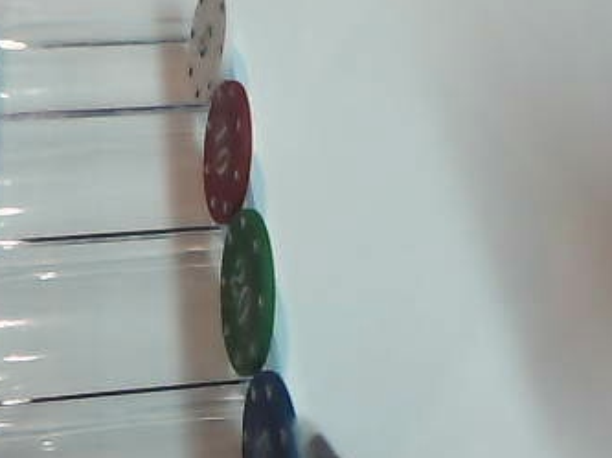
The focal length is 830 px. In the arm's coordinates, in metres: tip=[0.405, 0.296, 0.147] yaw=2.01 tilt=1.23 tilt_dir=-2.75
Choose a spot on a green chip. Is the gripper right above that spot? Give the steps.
Green chip: pixel (249, 267)
Spot straight below the gripper: below the picture
Error right in the picture ≈ 0.022 m
Error up in the picture ≈ 0.061 m
Picture right, in the arm's axes = (cos(yaw), sin(yaw)) = (cos(2.01), sin(2.01)) = (-0.425, 0.905)
Picture up, in the arm's axes = (-sin(yaw), cos(yaw)) = (-0.905, -0.425)
Move = error right · picture right + error up · picture up = 0.022 · (-0.425, 0.905) + 0.061 · (-0.905, -0.425) = (-0.065, -0.006) m
Goal = tip + move = (0.405, 0.296) + (-0.065, -0.006) = (0.340, 0.290) m
Length of the move = √((-0.065)² + (-0.006)²) = 0.065 m
Lined up (within 0.02 m)? 0.065 ≥ 0.02, so no
